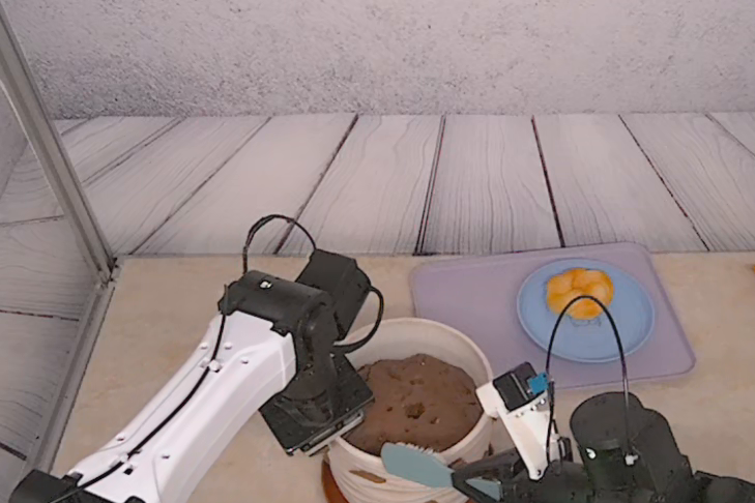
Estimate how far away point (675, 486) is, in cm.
58.1
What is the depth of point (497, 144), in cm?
111.2
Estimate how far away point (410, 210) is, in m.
1.205
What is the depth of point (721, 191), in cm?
118.0
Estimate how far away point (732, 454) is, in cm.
101.4
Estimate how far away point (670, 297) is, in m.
1.178
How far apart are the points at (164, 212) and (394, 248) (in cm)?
36.0
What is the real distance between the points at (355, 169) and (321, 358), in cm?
56.0
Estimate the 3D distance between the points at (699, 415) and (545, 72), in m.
0.501
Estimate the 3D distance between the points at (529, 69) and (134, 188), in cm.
60.6
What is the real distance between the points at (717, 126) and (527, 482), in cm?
67.8
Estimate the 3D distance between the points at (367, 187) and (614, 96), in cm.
37.5
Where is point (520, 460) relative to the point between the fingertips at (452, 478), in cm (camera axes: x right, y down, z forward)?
5.5, -3.2, -7.8
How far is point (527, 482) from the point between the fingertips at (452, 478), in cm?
10.4
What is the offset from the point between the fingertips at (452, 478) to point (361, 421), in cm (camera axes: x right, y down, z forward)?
-8.8, -4.8, 4.4
